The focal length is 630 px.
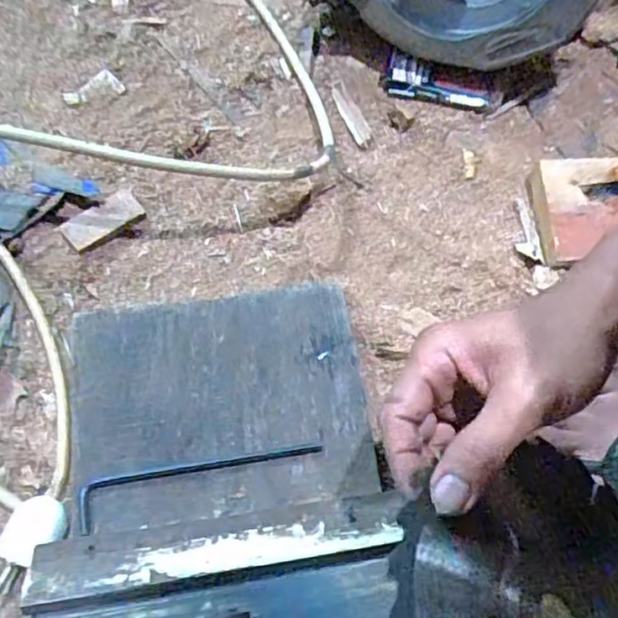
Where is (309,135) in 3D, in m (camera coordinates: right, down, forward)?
(0.000, -0.153, 0.561)

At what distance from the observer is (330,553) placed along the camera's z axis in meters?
0.36

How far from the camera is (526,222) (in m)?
0.54

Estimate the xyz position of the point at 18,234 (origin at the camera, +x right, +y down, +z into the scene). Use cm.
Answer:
(-22.8, -5.8, 49.6)

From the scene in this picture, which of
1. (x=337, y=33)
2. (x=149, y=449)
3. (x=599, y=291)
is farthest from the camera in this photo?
(x=337, y=33)

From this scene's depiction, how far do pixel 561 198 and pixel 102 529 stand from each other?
425 millimetres

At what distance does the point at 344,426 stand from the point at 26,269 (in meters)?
0.28

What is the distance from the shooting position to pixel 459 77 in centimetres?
56.8

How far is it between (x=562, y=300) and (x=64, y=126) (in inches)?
17.72

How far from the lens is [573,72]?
23.56 inches

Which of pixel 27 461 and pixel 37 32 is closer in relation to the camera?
pixel 27 461

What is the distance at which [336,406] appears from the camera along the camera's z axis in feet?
1.42

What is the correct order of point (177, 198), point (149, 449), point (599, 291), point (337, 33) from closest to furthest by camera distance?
point (599, 291), point (149, 449), point (177, 198), point (337, 33)

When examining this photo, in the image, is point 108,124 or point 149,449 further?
point 108,124

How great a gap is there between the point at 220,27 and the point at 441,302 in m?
0.33

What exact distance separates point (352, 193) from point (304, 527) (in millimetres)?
287

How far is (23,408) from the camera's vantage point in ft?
1.47

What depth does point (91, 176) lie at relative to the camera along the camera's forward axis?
1.712ft

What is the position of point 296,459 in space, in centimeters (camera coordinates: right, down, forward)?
(-0.8, 9.9, 41.6)

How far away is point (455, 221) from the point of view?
54.1 centimetres

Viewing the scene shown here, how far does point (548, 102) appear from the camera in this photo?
1.925ft

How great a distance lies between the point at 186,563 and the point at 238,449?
0.08m

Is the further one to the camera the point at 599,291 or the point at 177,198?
the point at 177,198
